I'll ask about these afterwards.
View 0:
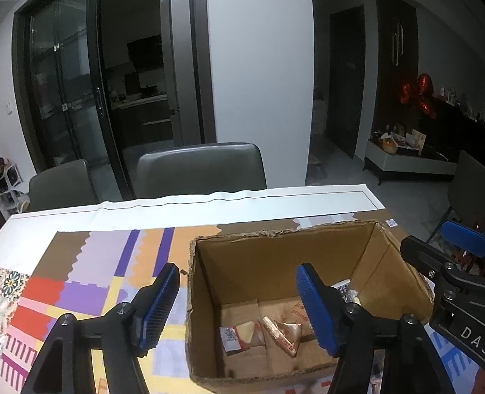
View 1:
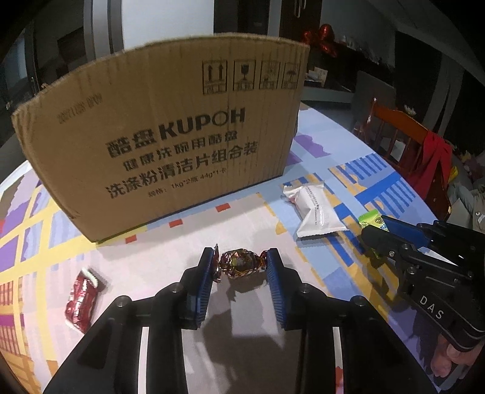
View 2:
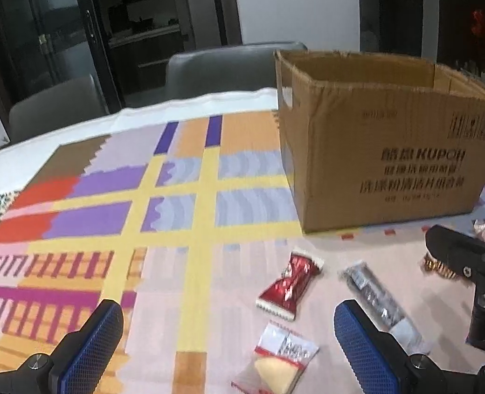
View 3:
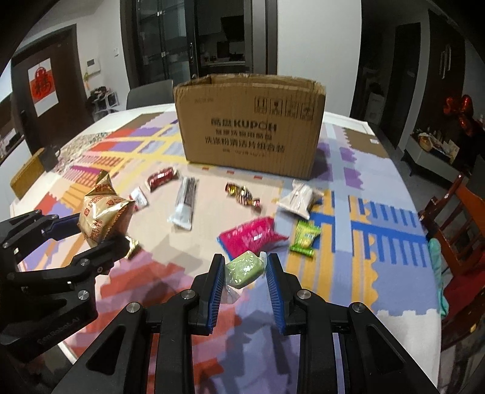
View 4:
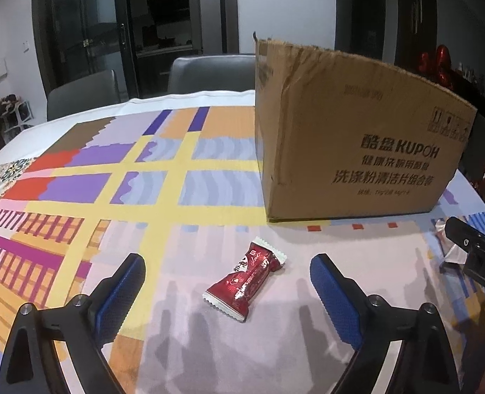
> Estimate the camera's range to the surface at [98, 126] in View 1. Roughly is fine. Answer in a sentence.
The camera is 8 cm from the surface at [98, 126] in View 1.
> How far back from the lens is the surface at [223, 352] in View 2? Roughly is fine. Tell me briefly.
Maybe 20 cm.
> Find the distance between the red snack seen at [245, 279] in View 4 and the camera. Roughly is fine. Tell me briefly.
14 cm.
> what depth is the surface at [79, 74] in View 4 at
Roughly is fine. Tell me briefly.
Looks like 113 cm.
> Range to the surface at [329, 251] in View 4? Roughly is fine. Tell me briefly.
Looks like 18 cm.
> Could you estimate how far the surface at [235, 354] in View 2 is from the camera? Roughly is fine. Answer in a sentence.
The depth is 19 cm.
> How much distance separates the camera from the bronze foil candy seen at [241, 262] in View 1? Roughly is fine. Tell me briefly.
Close to 11 cm.
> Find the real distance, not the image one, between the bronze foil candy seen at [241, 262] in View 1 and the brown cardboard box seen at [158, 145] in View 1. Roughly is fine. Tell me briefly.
Straight line: 10 cm.
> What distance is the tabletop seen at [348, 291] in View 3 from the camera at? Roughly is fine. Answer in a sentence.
The camera is 18 cm from the tabletop seen at [348, 291] in View 3.
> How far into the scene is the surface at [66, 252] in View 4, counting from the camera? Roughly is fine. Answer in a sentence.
Its depth is about 17 cm.
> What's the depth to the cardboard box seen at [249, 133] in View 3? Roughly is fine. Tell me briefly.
Depth: 27 cm.
